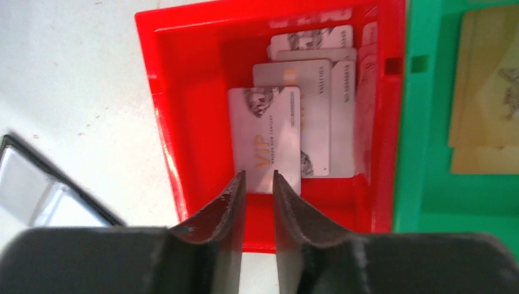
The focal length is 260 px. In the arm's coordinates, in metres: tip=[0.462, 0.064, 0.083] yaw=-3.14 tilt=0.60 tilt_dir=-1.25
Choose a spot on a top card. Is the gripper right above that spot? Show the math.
Top card: pixel (266, 135)
Where the gripper would land: (275, 145)
Offset right in the image ≈ -0.007 m
Offset up in the image ≈ 0.007 m
Image right, in the arm's axes = (cos(yaw), sin(yaw)) = (cos(-3.14), sin(-3.14)) = (-1.000, -0.002)
Image up, in the arm's axes = (-sin(yaw), cos(yaw)) = (0.002, -1.000)
Move = offset right * image right + offset up * image up = -0.007 * (-1.000, -0.002) + 0.007 * (0.002, -1.000) = (0.007, -0.007) m
Goal = tip + move = (0.462, 0.064) + (0.007, -0.007) = (0.469, 0.057) m
Distance to move = sqrt(0.007^2 + (-0.007)^2) = 0.010 m
Lined up (within 0.02 m)? 0.010 < 0.02, so yes
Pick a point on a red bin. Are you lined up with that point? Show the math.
Red bin: pixel (183, 122)
Where the gripper would land: (275, 145)
Offset right in the image ≈ -0.043 m
Offset up in the image ≈ 0.029 m
Image right, in the arm's axes = (cos(yaw), sin(yaw)) = (cos(-3.14), sin(-3.14)) = (-1.000, -0.002)
Image up, in the arm's axes = (-sin(yaw), cos(yaw)) = (0.002, -1.000)
Move = offset right * image right + offset up * image up = -0.043 * (-1.000, -0.002) + 0.029 * (0.002, -1.000) = (0.043, -0.029) m
Goal = tip + move = (0.462, 0.064) + (0.043, -0.029) = (0.505, 0.035) m
Distance to move = sqrt(0.043^2 + (-0.029)^2) = 0.052 m
Lined up (within 0.02 m)? 0.052 >= 0.02, so no
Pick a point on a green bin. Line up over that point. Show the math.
Green bin: pixel (416, 122)
Where the gripper would land: (275, 145)
Offset right in the image ≈ 0.071 m
Offset up in the image ≈ 0.038 m
Image right, in the arm's axes = (cos(yaw), sin(yaw)) = (cos(-3.14), sin(-3.14)) = (-1.000, -0.002)
Image up, in the arm's axes = (-sin(yaw), cos(yaw)) = (0.002, -1.000)
Move = offset right * image right + offset up * image up = 0.071 * (-1.000, -0.002) + 0.038 * (0.002, -1.000) = (-0.071, -0.038) m
Goal = tip + move = (0.462, 0.064) + (-0.071, -0.038) = (0.391, 0.026) m
Distance to move = sqrt((-0.071)^2 + (-0.038)^2) = 0.081 m
Lined up before moving (within 0.02 m)? 0.081 >= 0.02, so no
